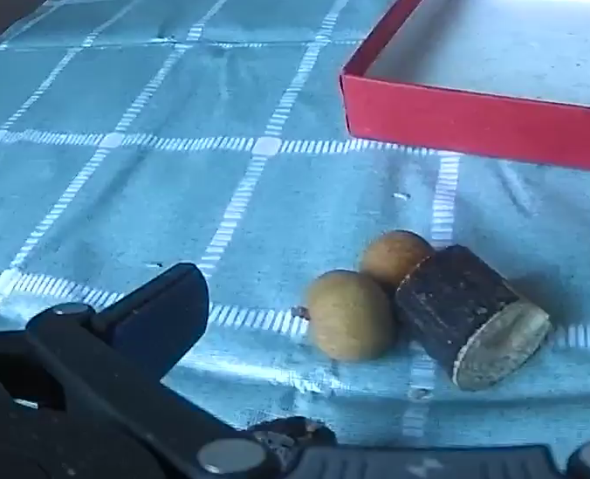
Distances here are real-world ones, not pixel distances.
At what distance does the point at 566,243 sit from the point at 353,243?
0.271 ft

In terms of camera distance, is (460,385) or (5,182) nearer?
(460,385)

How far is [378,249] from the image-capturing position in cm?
21.9

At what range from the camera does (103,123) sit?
0.36 m

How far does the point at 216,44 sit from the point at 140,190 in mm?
147

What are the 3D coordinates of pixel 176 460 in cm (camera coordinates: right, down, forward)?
(-1.4, 2.5, 6.9)

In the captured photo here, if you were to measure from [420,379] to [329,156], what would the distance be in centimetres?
13.2

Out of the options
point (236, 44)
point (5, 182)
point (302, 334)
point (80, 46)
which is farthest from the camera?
point (80, 46)

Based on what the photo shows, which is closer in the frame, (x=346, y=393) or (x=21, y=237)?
(x=346, y=393)

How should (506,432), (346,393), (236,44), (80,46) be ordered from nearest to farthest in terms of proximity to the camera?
1. (506,432)
2. (346,393)
3. (236,44)
4. (80,46)

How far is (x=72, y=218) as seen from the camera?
29.9cm

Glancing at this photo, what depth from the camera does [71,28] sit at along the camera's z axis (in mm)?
479

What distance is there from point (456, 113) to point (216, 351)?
0.14 meters

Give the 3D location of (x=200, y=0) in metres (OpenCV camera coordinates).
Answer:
(-0.077, -0.178, 0.471)

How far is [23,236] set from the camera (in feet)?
0.96

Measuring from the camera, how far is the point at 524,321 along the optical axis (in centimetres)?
18.7

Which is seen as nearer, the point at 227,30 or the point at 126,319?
the point at 126,319

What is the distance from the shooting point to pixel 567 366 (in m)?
0.19

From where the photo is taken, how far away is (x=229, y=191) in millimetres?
295

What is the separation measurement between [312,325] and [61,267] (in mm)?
125

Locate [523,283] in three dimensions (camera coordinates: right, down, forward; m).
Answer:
(0.080, 0.017, 0.223)

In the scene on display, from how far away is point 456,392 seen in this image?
0.20 metres

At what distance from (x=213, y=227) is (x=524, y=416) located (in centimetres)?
15.1
